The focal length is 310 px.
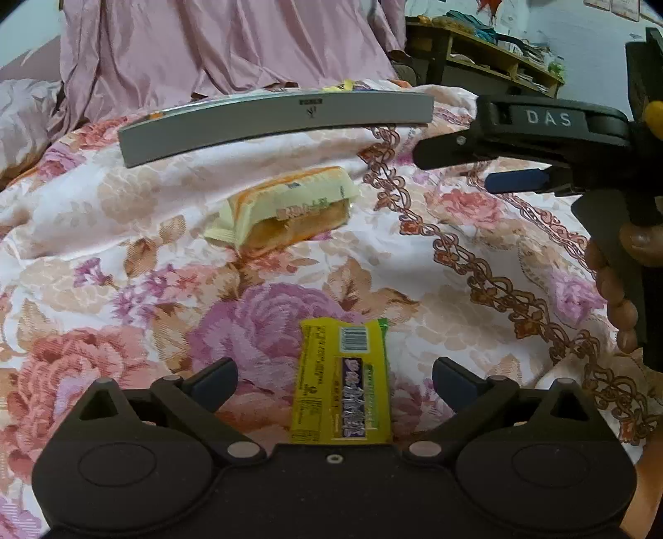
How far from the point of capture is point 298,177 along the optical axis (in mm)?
248

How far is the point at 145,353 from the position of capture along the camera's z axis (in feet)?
0.585

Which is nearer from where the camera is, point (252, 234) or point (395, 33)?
point (252, 234)

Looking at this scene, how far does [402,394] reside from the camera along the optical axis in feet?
0.561

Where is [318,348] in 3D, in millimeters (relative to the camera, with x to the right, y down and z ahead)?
(-9, 36, 176)

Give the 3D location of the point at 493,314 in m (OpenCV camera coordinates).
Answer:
(0.126, 0.022, 0.225)

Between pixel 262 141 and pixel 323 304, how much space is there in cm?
16.9

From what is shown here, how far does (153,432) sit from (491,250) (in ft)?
1.011

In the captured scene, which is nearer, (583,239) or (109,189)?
(109,189)

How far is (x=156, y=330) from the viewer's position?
7.53 inches

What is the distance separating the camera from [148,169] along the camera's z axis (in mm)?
229

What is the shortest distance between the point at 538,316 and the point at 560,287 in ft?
0.202

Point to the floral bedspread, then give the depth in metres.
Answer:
(124,298), 0.210 metres

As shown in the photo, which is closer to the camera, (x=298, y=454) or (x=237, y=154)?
(x=298, y=454)

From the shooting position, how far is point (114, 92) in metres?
0.615

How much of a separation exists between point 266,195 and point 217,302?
0.088 m

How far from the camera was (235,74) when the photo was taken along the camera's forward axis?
2.230ft

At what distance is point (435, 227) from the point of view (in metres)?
0.301
